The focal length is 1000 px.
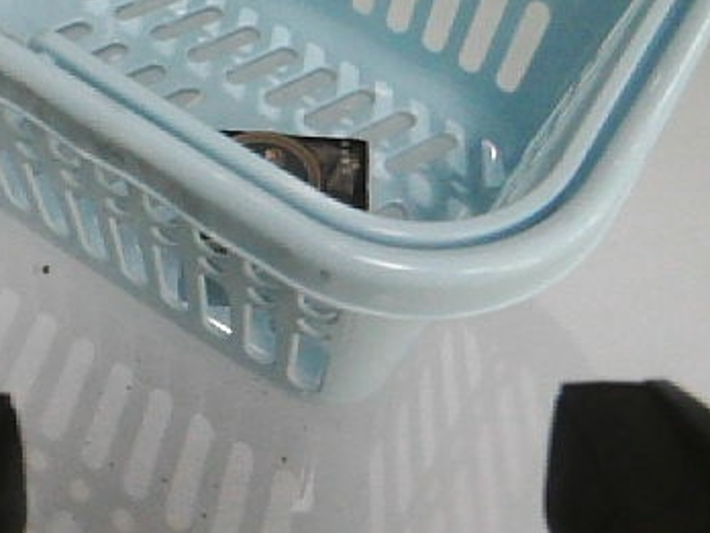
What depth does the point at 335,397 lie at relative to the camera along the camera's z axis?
38.4cm

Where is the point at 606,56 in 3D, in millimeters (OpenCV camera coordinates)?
(70, -58, 283)

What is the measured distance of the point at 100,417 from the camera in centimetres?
38.7

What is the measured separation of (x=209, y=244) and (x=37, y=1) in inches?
8.77

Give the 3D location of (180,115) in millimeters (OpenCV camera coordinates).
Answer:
(-41, -36, 234)

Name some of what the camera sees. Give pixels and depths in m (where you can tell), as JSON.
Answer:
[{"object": "tissue", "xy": [305, 166]}, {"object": "basket", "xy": [598, 213], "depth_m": 0.240}]

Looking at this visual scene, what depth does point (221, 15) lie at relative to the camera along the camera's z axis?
0.479 m

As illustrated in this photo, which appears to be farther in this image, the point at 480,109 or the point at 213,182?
the point at 480,109

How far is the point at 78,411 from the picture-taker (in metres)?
0.387

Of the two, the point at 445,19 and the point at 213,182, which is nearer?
the point at 213,182

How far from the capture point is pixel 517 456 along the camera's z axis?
0.408m

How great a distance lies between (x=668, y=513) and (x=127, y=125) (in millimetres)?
169

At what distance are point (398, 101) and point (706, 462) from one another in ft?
1.257

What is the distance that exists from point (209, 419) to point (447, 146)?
0.544 ft

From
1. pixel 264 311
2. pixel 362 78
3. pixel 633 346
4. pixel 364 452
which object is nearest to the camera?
pixel 264 311

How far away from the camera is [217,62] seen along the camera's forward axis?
0.464m

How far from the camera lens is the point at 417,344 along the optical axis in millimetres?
423

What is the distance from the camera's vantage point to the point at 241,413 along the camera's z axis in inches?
15.61
